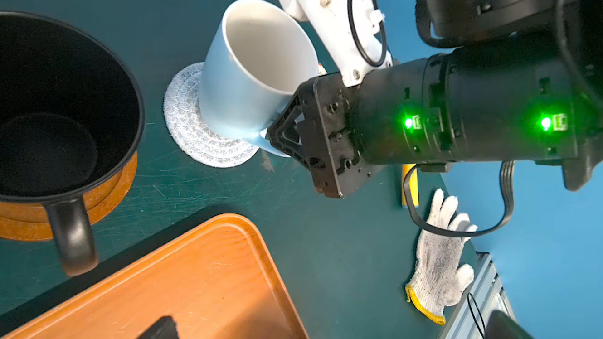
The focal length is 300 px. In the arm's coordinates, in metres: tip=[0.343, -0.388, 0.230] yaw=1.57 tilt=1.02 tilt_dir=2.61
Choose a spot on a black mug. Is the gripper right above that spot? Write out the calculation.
Black mug: at (19, 105)
Where the gripper would land: (160, 293)
Error right in the picture ≈ -0.110 m
Error up in the picture ≈ 0.113 m
Picture right, in the arm's axes = (cos(yaw), sin(yaw)) = (cos(1.57), sin(1.57)) = (0.001, 1.000)
Picture up, in the arm's axes = (-sin(yaw), cos(yaw)) = (-1.000, 0.001)
Move = error right × picture right + error up × picture up = -0.110 × (0.001, 1.000) + 0.113 × (-1.000, 0.001) = (-0.113, -0.110) m
Target = tip + move = (0.343, -0.388) + (-0.113, -0.110) = (0.230, -0.498) m
Length of the move = √((-0.113)² + (-0.110)²) = 0.158 m
Lined up (within 0.02 m)? 0.158 ≥ 0.02, so no
